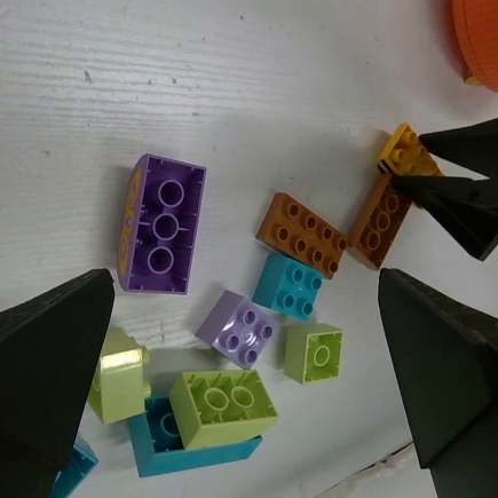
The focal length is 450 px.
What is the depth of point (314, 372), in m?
0.284
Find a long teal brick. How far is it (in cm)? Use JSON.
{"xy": [186, 460], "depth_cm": 21.8}
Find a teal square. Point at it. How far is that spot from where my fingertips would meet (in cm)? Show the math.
Where the fingertips would meet: pixel (242, 278), depth: about 14.9 cm
Teal square: pixel (289, 285), depth: about 26.4 cm
Forward = object depth - fingertip depth = 26.4 - 14.9 = 11.5 cm
Right of the fingertips: about 2.3 cm
Down from the fingertips: about 1.7 cm
Distance = sqrt(forward^2 + right^2 + down^2) = sqrt(11.5^2 + 2.3^2 + 1.7^2) = 11.9 cm
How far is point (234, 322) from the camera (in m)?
0.244
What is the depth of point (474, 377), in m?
0.084
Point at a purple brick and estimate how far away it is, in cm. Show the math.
Location: (163, 223)
Edges: (148, 292), (169, 159)
Size in the image = sqrt((169 - 148)^2 + (292 - 159)^2) = 135 px
Physical size: about 6.4 cm
Depth = focal length * physical size / size in the image = 450 * 6.4 / 135 = 21.3 cm
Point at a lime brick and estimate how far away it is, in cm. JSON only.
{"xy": [222, 406], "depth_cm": 22.4}
